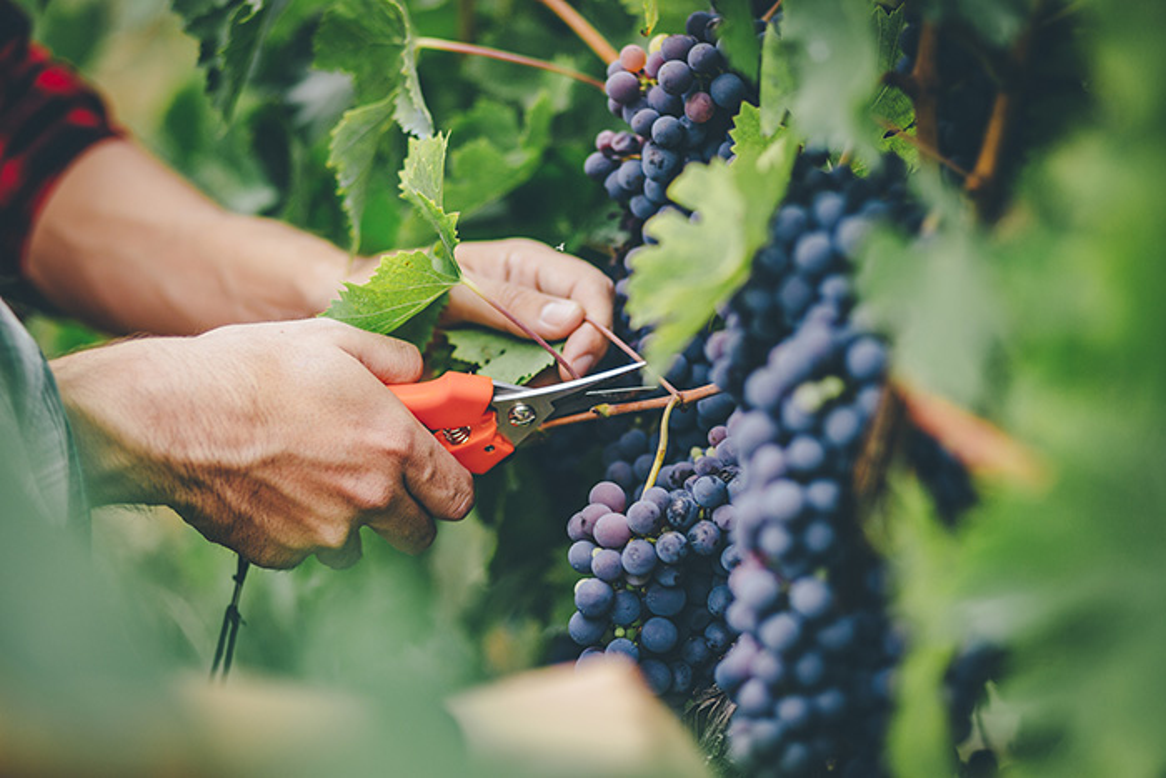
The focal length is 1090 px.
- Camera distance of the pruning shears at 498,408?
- Close to 0.490 m.
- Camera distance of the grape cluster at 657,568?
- Close to 0.428 m.
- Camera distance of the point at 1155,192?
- Close to 0.277 m.
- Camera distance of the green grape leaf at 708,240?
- Close to 0.343 m.
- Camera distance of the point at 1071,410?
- Close to 0.284 m.
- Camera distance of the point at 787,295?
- Close to 0.340 m.
